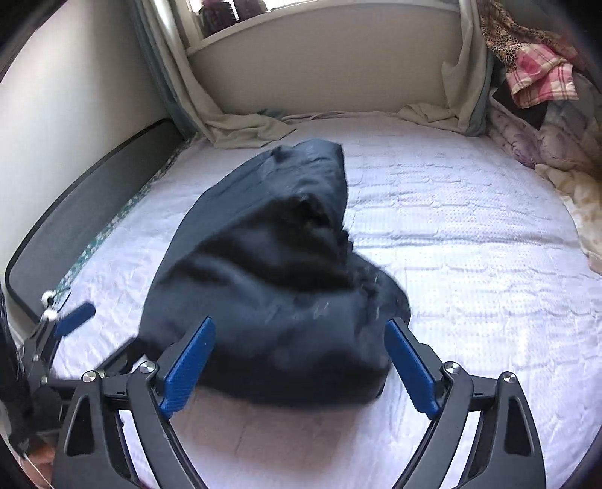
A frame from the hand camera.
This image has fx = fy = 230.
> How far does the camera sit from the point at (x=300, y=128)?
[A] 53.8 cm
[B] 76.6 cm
[B]
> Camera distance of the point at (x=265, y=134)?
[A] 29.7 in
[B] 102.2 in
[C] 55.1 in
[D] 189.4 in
[A]
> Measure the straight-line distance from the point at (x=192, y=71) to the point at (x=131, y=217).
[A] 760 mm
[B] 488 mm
[A]
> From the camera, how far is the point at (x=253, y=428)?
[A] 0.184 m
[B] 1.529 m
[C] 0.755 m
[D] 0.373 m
[A]
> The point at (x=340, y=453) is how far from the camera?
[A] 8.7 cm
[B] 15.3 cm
[B]
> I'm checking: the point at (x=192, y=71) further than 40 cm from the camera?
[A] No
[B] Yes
[B]
